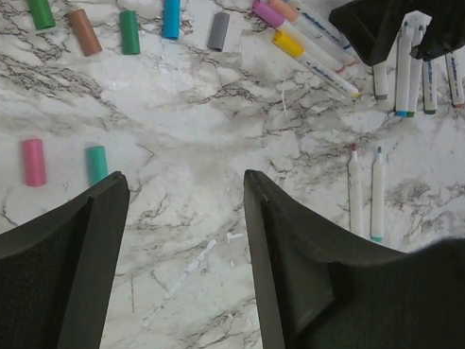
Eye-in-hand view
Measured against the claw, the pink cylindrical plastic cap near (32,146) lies left.
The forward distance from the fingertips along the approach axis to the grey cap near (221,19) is 18.4 centimeters.
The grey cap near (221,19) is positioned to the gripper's right.
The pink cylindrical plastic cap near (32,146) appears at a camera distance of 24.1 centimeters.
